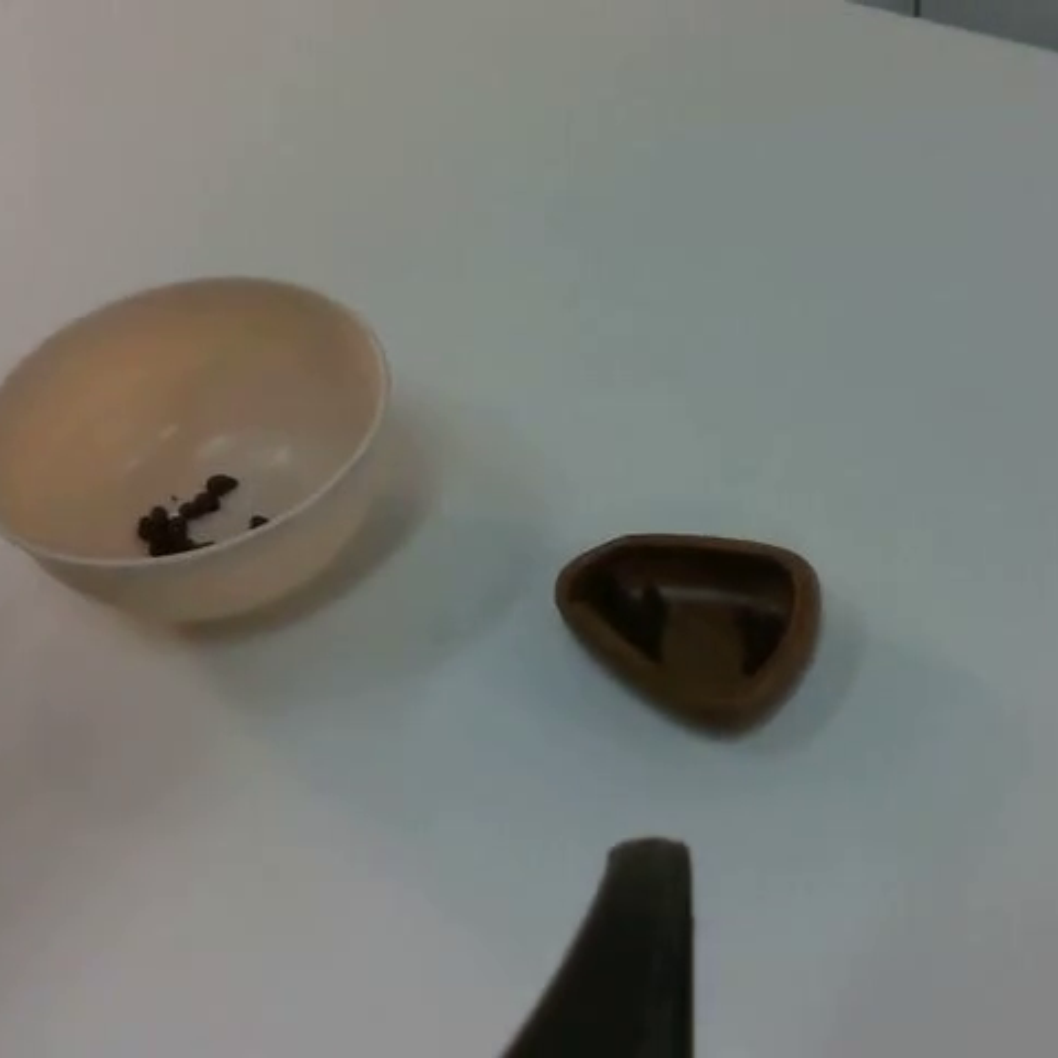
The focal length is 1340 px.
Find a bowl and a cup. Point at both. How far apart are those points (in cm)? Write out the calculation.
Bowl: pixel (166, 395), depth ≈ 53.5 cm
Cup: pixel (695, 691), depth ≈ 44.3 cm
Offset in the image plane ≈ 23.3 cm
Depth offset = 53.5 - 44.3 = 9.2 cm
Total distance = √(offset in the image plane² + depth offset²) = √(23.3² + 9.2²) = 25.1 cm
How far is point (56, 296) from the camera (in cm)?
62.9
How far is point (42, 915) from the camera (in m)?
0.423
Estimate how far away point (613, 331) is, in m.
0.595
